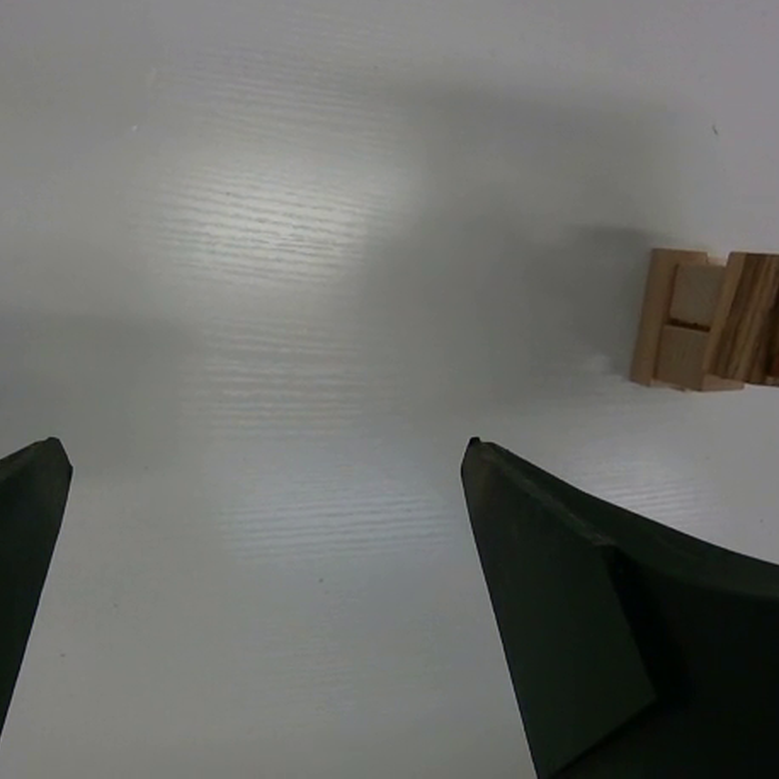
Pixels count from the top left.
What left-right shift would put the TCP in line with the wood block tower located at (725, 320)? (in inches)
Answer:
Probably 8.6 in right.
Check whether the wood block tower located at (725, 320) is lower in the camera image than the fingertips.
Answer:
No.
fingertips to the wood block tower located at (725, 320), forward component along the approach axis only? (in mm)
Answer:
Something like 141 mm.
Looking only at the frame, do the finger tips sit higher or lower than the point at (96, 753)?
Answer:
The finger tips are higher in the frame.
